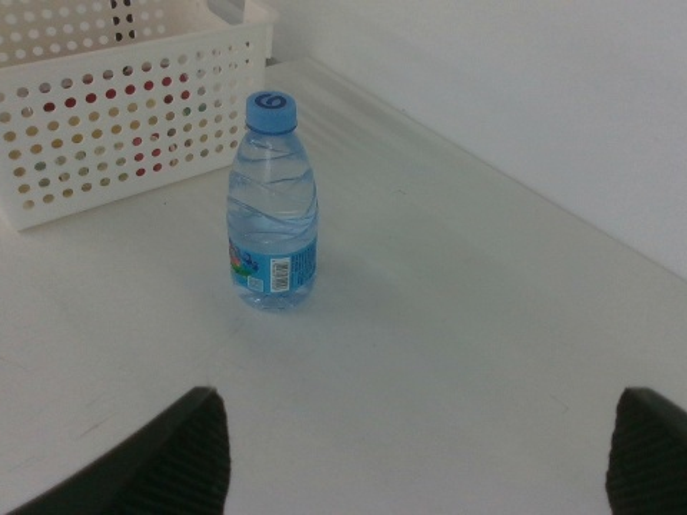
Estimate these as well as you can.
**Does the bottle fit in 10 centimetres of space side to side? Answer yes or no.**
yes

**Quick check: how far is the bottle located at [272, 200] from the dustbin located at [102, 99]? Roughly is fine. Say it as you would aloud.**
eighteen centimetres

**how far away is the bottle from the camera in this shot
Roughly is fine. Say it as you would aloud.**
forty-three centimetres

